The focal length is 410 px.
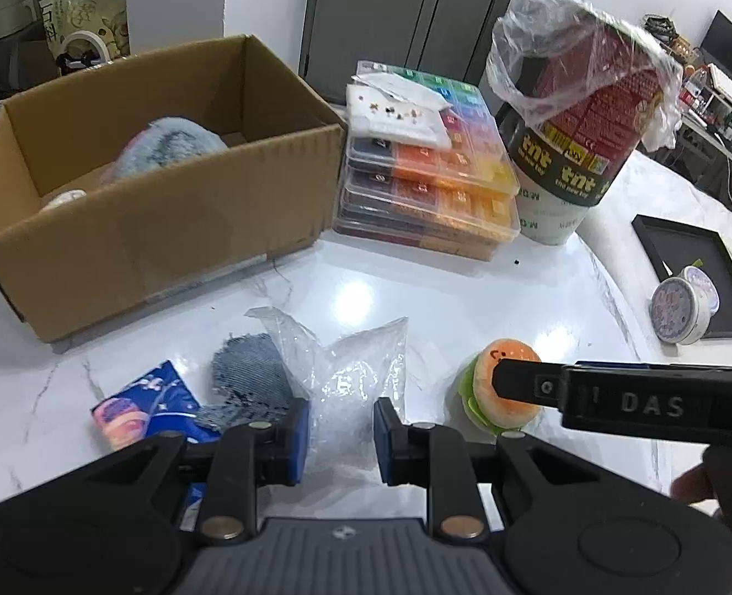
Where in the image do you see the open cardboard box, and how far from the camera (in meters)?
[154, 228], 0.181 meters

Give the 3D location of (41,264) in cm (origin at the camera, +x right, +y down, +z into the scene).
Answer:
(-15.3, -1.7, 14.9)

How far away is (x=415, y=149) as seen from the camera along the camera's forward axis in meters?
0.281

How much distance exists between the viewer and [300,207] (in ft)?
0.754

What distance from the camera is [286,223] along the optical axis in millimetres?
233

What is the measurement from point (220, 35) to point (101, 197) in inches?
31.37

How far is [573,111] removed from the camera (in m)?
0.253

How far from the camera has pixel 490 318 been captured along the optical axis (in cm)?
28.4

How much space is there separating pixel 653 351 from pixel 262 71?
31.83 inches

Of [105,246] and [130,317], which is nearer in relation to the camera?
[105,246]

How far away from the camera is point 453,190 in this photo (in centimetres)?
28.6

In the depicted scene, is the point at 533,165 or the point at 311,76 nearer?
the point at 533,165

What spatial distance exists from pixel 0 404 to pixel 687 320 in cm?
97.7

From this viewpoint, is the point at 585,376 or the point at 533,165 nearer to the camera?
the point at 585,376

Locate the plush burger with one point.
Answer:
(487, 382)

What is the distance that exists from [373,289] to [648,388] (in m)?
0.193

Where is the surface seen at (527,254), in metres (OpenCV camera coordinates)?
(0.139, -0.037, 0.335)

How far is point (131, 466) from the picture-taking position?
76 millimetres

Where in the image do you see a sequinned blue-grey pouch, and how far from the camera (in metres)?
(251, 380), 0.197 metres

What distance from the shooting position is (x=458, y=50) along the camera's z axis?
1.506 meters

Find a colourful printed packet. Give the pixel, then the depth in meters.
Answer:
(149, 410), 0.173 meters
